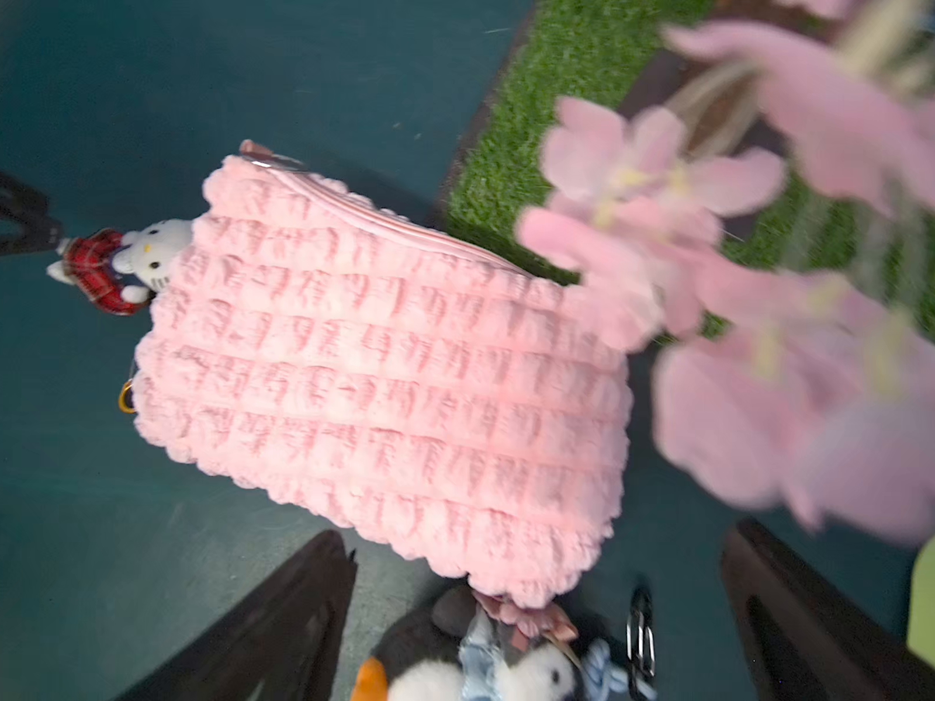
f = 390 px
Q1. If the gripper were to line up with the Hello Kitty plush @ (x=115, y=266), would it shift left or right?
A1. left

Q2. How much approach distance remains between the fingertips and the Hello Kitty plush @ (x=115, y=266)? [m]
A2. 0.202 meters

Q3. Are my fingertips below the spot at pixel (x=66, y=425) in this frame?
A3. yes

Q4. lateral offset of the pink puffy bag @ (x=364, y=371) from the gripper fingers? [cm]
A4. 9.6 centimeters to the left

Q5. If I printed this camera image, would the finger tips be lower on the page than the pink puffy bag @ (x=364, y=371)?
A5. yes

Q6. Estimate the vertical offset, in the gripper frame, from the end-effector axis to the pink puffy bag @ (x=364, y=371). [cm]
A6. 2.7 centimeters down

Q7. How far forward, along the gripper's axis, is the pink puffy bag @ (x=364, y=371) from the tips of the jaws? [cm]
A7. 12.6 centimeters

